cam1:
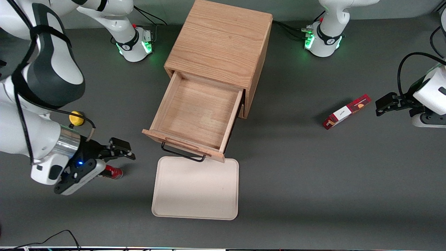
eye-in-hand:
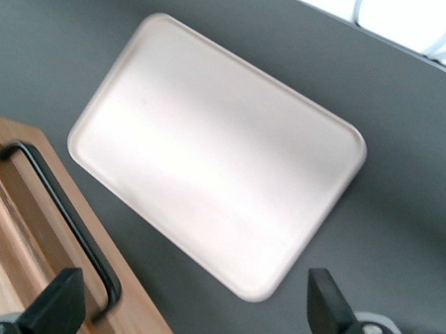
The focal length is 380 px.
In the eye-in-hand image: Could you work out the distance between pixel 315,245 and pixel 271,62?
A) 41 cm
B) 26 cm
B
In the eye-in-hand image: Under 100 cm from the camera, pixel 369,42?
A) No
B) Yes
B
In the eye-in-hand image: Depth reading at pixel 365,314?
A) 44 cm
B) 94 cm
A
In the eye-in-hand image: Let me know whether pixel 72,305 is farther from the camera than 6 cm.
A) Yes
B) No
A
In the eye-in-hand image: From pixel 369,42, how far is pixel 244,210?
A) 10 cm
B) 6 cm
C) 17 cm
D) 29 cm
D
